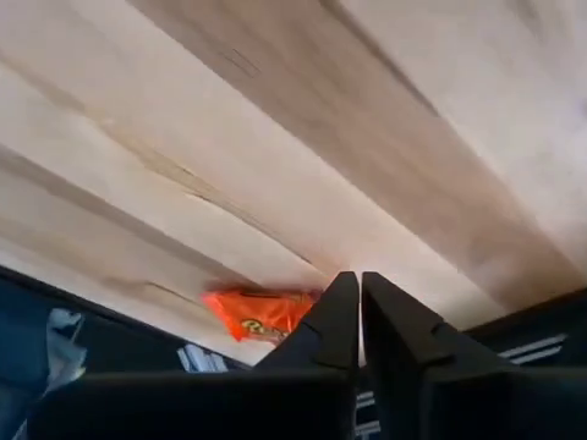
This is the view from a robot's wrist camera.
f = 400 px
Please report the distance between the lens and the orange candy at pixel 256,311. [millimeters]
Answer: That's 221 millimeters.
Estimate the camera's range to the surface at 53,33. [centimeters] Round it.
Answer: It's about 13 centimeters away.
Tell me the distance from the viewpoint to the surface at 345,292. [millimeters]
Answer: Its depth is about 90 millimeters.
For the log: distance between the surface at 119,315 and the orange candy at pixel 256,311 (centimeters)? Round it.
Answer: Looks like 10 centimeters.
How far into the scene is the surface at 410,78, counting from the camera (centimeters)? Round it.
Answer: Depth: 12 centimeters.
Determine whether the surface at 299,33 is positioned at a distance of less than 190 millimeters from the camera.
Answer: Yes.
